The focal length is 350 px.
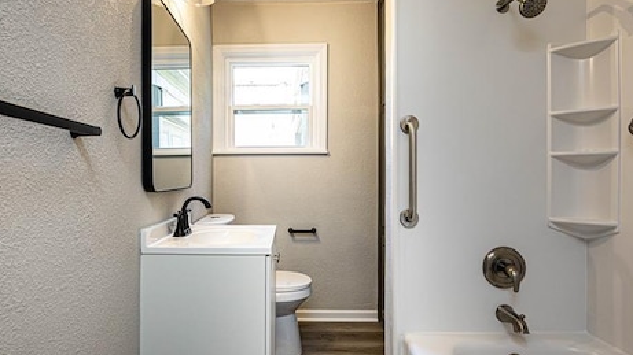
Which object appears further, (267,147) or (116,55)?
(267,147)

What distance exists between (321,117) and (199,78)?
883mm

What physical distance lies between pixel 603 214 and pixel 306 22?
7.69ft

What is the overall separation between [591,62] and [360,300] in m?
2.12

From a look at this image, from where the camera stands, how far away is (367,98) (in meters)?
2.73

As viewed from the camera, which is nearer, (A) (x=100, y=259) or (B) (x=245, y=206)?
(A) (x=100, y=259)

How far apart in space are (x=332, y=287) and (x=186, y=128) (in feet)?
5.14

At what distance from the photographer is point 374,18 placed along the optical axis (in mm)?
2738

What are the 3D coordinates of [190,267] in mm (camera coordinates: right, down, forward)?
(-465, 342, 1382)

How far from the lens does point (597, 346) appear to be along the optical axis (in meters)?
1.20

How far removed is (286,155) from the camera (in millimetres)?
2779

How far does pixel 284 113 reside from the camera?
9.39ft

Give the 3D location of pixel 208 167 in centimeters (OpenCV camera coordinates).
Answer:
(-77, -7, 269)

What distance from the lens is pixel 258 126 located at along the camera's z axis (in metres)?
2.88

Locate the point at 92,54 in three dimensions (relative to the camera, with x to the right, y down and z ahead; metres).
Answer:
(-0.64, -0.36, 1.11)

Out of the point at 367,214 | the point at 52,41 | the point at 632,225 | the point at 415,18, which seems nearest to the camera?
the point at 52,41

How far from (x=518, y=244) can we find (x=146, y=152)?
5.04ft

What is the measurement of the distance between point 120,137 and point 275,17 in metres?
1.90

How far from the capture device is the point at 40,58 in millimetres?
887

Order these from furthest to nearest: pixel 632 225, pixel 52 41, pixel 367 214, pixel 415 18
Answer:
pixel 367 214 > pixel 415 18 > pixel 632 225 > pixel 52 41

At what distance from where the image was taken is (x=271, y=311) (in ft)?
4.68

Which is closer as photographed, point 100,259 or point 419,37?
point 100,259

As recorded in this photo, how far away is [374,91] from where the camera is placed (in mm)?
2725
